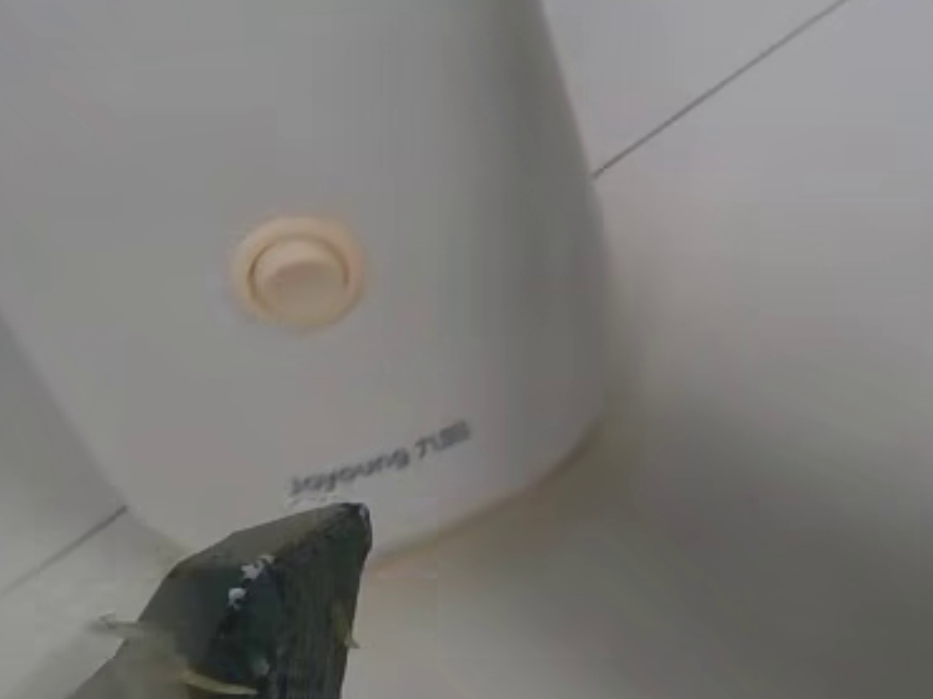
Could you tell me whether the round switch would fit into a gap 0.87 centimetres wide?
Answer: No.
